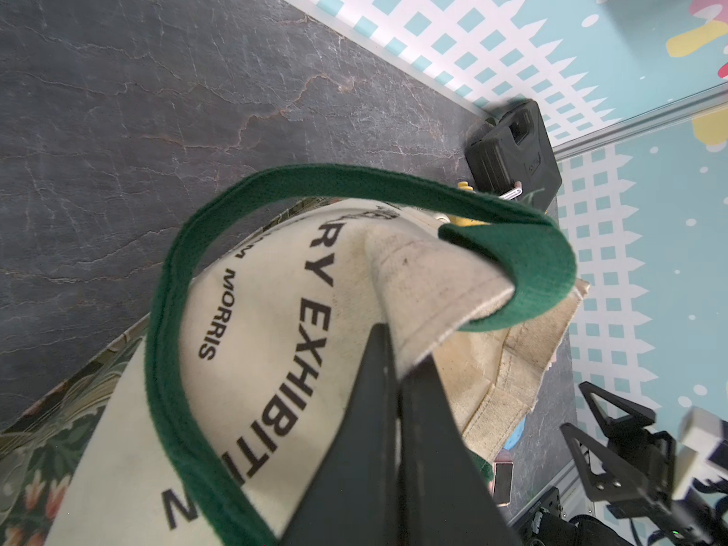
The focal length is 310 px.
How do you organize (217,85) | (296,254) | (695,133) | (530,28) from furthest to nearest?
(695,133) > (530,28) > (217,85) > (296,254)

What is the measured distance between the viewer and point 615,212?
28.24 inches

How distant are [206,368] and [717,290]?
0.927 metres

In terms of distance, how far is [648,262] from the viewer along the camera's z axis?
0.690m

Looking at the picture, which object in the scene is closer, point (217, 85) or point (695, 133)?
point (217, 85)

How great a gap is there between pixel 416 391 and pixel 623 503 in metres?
0.395

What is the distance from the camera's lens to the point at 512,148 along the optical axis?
1.735 ft

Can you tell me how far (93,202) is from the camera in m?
0.225

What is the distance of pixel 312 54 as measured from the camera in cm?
35.2

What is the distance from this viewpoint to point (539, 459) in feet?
2.073

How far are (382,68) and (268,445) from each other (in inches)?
18.17

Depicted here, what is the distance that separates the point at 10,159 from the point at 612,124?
3.096 feet

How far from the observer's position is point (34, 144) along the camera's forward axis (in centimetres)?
20.7

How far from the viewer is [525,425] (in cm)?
62.6

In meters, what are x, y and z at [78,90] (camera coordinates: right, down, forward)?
(-0.211, -0.126, 0.223)

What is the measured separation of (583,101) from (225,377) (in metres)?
0.763

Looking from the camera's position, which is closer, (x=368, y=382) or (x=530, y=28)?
(x=368, y=382)

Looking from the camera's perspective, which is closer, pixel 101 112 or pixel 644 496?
pixel 101 112

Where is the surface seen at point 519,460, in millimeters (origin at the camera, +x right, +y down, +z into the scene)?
(292, 330, 577)

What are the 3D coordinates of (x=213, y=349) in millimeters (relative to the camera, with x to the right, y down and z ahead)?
(-56, 27, 114)

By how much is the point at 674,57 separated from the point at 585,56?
16.1 cm

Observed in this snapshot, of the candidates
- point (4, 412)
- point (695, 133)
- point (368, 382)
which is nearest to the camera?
point (368, 382)

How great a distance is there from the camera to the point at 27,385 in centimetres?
19.6
